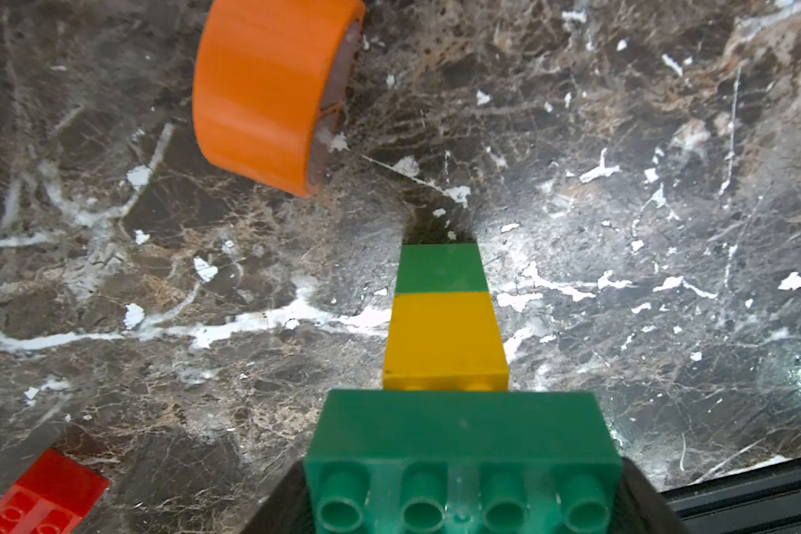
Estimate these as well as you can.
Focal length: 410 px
[request] Break down the path from the hand to the green oblong lego brick at pixel (464, 455) into its three gripper-frame parts.
[reply] right: 0.0 inches, then up: 0.7 inches, then back: 0.3 inches
[request] How far is the loose red brick at pixel (29, 518) from the tool's pointing line, up or down, in the wrist camera image?
[reply] down: 3.9 inches
[request] Forward distance along the gripper's pointing direction, fingertips to the loose red brick at pixel (29, 518)?
[reply] roughly 2.1 inches
[request] Is the loose red brick at pixel (29, 518) located at the right of the gripper, in this picture?
[reply] nope
